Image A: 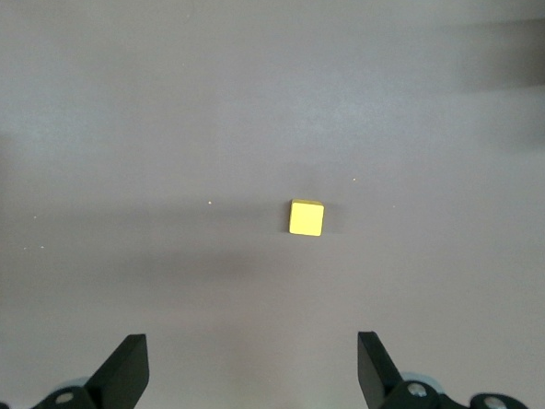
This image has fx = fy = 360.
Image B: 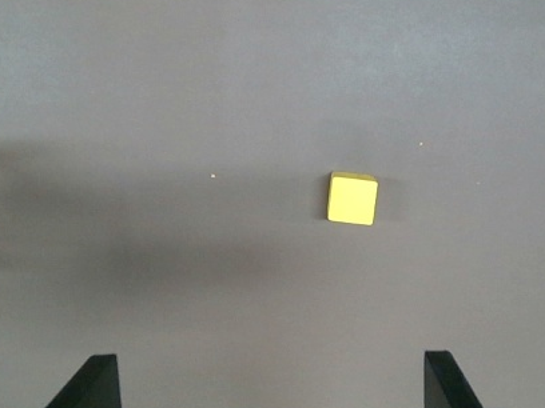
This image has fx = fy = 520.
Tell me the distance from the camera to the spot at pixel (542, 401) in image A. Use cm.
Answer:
64.5 centimetres.
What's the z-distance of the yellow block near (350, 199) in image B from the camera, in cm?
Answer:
56.5 centimetres.
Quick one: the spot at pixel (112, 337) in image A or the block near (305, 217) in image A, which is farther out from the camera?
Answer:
The spot at pixel (112, 337) in image A.
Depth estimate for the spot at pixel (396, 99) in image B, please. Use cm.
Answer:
58.2 centimetres.
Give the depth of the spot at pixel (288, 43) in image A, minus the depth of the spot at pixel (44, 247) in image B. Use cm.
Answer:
-9.5 centimetres.
